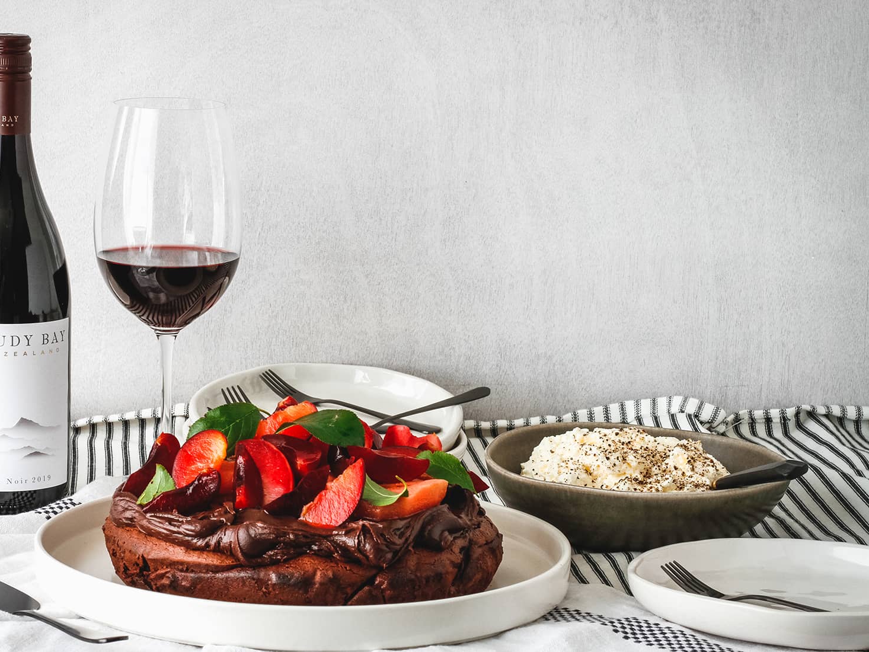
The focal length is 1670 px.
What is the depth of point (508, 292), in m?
1.252
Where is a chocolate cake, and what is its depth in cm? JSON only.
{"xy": [305, 553], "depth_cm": 81.7}
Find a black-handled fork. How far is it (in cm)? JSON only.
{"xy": [387, 419], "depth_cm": 107.4}
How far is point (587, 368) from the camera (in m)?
1.268
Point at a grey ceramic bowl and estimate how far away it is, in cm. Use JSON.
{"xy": [631, 505], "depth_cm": 93.7}
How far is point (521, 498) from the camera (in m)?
0.968
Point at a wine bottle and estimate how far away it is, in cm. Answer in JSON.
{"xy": [9, 317], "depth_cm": 102.6}
